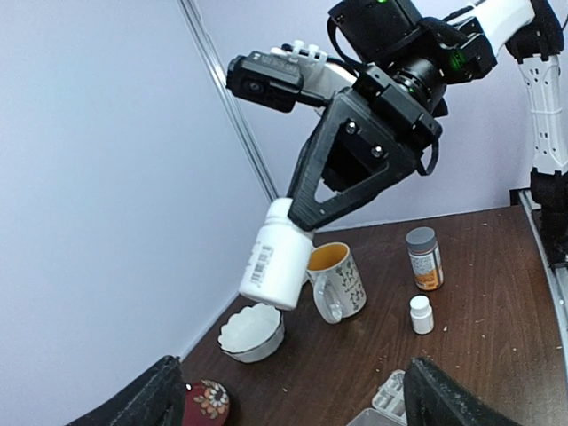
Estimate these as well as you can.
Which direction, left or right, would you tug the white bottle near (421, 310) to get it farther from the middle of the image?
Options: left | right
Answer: right
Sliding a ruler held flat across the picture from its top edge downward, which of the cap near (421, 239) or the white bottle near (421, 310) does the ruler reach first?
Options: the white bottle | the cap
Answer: the cap
